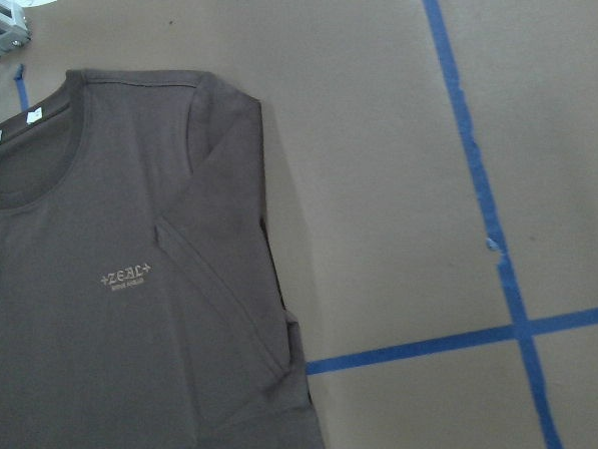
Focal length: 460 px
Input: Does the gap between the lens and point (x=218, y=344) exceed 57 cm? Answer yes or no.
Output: no
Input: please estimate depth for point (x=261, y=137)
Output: 38.2 cm
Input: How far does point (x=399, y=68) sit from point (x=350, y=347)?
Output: 21.2 cm
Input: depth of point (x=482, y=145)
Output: 32.4 cm
